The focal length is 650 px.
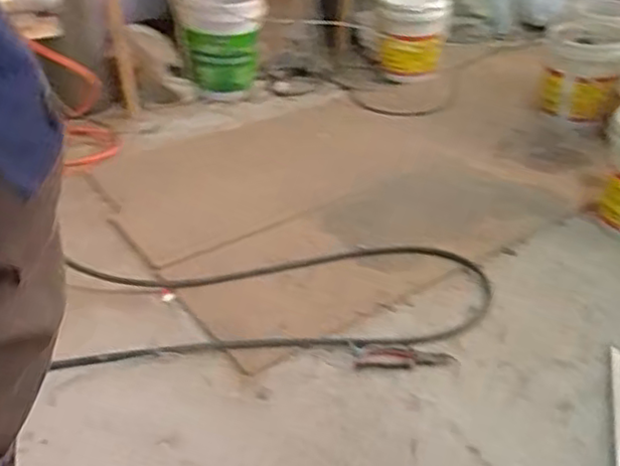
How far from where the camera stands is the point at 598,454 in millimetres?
1132

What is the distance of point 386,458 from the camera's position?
1160 millimetres

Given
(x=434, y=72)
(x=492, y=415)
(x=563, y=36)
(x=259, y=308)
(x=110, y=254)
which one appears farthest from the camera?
(x=434, y=72)

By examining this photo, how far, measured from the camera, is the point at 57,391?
4.319ft

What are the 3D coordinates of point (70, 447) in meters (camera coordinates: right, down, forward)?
(-0.453, 0.406, 1.209)

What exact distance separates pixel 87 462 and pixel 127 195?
986mm

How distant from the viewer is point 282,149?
2.277 m

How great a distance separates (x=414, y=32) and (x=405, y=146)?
707 mm

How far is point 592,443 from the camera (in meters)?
1.153

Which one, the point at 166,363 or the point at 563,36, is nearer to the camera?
the point at 166,363

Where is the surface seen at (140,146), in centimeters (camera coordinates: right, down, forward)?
(-58.5, -29.4, 230.7)

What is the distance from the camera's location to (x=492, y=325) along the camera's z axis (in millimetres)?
1458

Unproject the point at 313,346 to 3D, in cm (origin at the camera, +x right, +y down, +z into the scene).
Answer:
(0.8, 25.0, 140.6)

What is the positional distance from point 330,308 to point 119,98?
1.569 meters

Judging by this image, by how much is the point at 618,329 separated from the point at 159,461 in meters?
1.029

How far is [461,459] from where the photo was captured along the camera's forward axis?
1142 mm

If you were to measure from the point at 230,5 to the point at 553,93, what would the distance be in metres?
1.191

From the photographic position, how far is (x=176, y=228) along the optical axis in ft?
6.114

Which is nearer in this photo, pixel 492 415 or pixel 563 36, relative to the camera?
pixel 492 415

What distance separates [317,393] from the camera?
1.312 meters

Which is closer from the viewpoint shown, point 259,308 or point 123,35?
point 259,308

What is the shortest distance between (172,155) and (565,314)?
54.91 inches

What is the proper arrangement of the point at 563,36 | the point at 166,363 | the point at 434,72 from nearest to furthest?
the point at 166,363
the point at 563,36
the point at 434,72
